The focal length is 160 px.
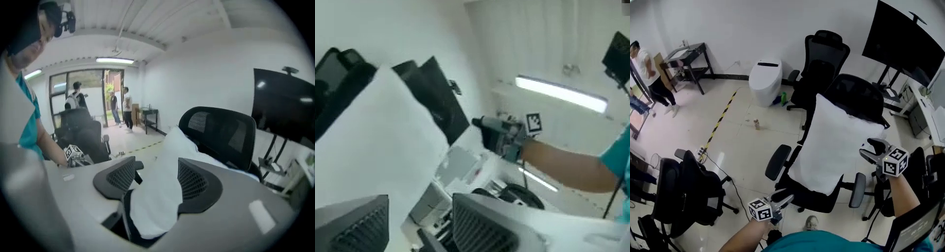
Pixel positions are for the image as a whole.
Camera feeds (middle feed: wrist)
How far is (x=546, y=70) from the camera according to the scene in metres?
2.263

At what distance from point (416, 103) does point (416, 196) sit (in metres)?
0.273

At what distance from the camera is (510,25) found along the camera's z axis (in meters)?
2.017

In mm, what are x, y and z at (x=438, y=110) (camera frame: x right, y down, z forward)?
(-136, -65, 642)

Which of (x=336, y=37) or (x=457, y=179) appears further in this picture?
(x=457, y=179)

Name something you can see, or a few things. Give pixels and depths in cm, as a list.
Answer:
- cushion [365,149]: 31.4 cm

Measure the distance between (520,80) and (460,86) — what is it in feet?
2.952

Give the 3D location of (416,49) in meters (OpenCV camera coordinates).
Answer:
(-0.626, -0.914, 1.693)

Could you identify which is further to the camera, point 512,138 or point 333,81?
point 333,81

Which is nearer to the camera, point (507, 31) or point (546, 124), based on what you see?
point (507, 31)

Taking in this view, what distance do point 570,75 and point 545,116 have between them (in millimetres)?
1402

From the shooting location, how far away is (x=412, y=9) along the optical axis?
56.87 inches

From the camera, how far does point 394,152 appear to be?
364 mm

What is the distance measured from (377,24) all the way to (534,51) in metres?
2.007

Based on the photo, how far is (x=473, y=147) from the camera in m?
3.461

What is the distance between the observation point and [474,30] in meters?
2.292

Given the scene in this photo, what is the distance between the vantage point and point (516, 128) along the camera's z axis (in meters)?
0.449

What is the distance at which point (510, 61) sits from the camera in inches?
99.70
